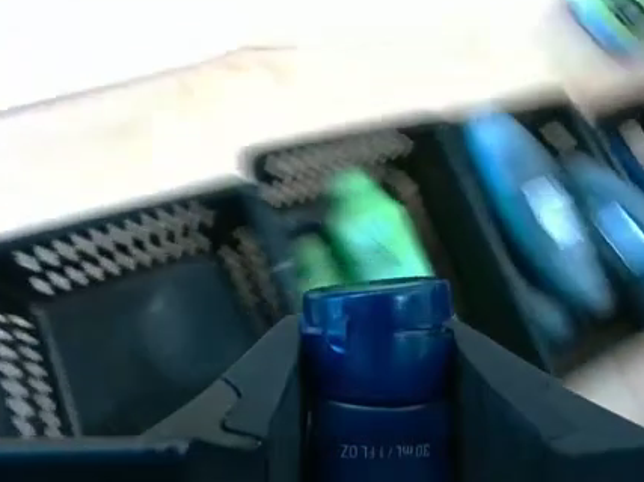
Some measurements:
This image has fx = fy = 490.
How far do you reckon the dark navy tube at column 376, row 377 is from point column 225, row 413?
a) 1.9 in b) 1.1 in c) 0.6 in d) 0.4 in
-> b
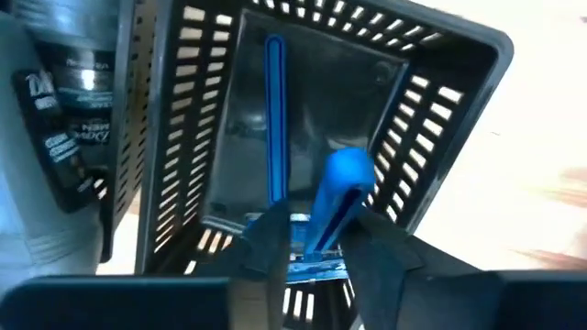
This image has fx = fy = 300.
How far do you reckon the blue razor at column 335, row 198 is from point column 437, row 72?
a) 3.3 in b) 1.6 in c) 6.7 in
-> a
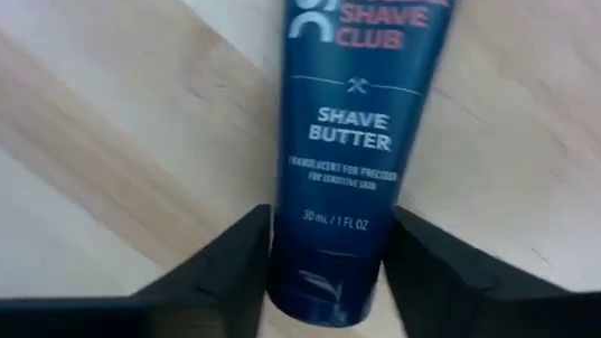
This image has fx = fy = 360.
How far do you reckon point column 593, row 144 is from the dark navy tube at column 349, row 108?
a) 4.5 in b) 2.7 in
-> b
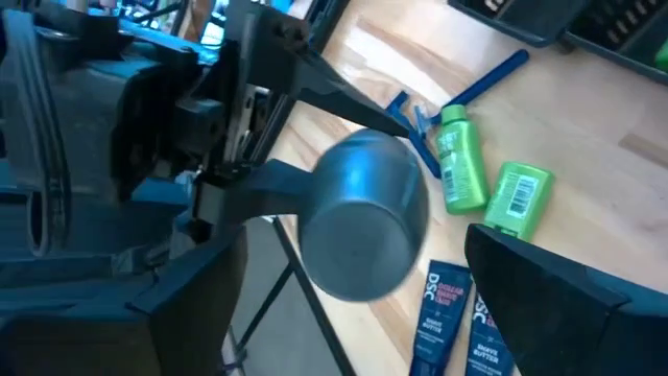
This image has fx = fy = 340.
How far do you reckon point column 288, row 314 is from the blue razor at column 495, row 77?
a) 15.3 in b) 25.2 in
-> a
